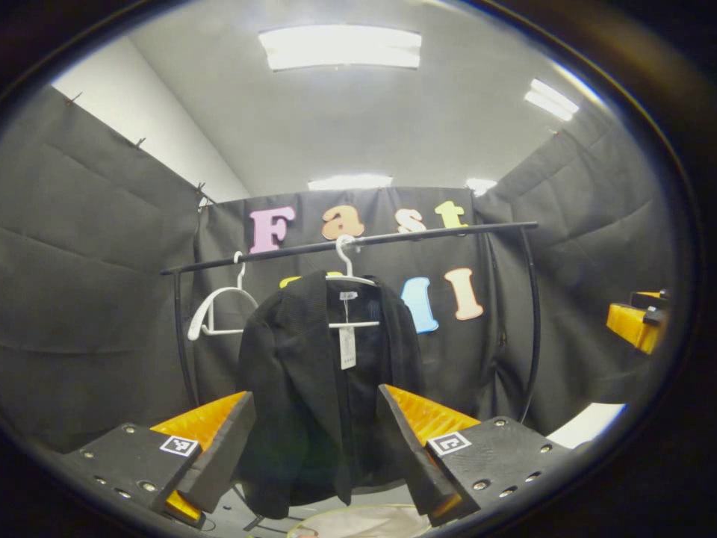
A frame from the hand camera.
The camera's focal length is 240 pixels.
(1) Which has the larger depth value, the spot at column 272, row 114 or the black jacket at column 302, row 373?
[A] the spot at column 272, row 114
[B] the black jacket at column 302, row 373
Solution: A
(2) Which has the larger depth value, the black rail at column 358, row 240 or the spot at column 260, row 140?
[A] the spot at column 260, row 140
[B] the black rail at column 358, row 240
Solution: A
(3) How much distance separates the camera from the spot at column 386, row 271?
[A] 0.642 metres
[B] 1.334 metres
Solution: B
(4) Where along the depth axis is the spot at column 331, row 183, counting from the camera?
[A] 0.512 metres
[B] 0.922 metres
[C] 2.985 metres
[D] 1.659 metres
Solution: C
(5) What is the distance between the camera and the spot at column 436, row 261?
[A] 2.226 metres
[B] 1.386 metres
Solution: B
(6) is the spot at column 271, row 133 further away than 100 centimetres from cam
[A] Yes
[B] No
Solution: A
